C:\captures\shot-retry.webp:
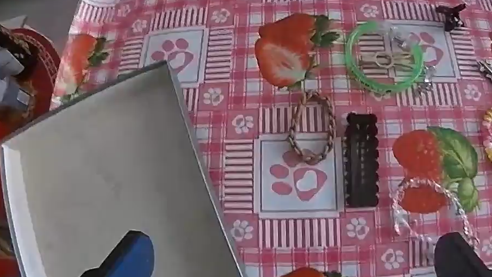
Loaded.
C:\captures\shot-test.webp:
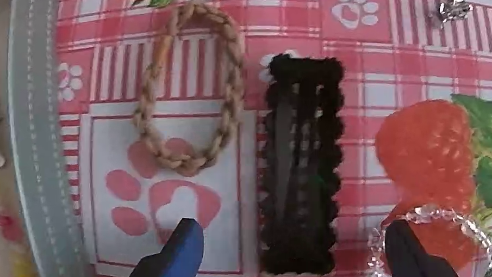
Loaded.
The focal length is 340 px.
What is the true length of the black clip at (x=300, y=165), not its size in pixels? approx. 3.2 inches
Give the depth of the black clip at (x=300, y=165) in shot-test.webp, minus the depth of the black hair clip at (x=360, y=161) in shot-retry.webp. -6.4 inches
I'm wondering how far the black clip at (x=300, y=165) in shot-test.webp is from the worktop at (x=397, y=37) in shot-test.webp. approx. 2.6 inches
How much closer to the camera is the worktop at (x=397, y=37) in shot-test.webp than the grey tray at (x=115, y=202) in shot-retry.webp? 5.9 inches
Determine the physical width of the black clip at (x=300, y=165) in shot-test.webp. approx. 1.2 inches
